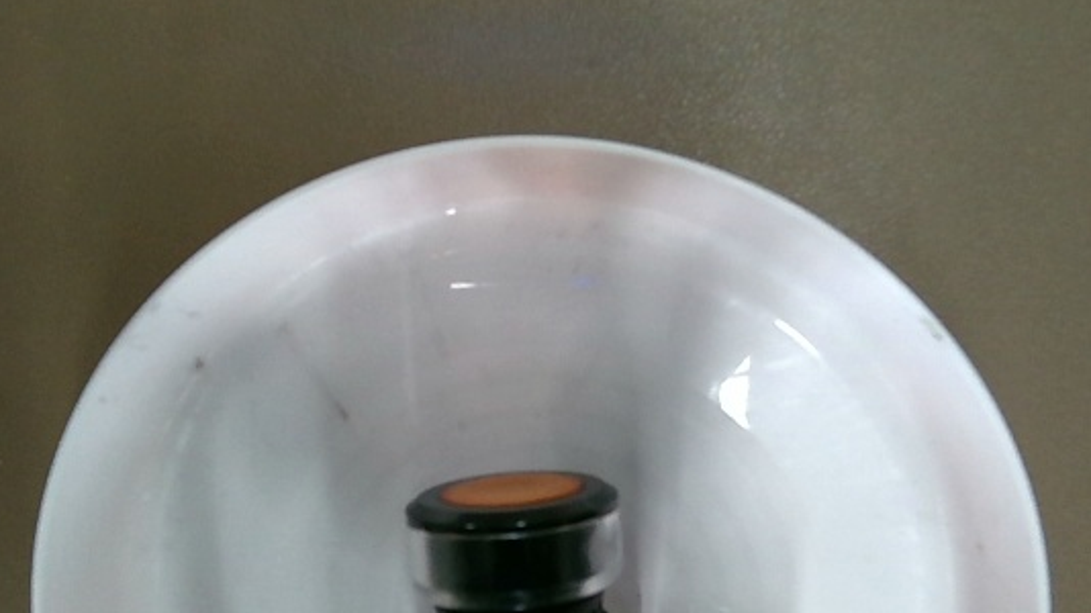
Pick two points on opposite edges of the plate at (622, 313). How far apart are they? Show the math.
Actual size ≈ 17.2 cm
Edge pixels: (58, 454), (1034, 508)
Size in the image = √((1034 - 58)² + (508 - 454)²) = 977 px
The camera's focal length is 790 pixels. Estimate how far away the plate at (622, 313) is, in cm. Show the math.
Distance = focal length × actual size / size in the image = 790 × 17.2 / 977 = 13.9 cm
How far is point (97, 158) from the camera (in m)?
0.148
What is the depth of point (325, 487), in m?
0.156
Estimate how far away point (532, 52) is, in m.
0.143
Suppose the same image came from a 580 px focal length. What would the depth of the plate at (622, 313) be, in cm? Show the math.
Distance = focal length × actual size / size in the image = 580 × 17.2 / 977 = 10.2 cm
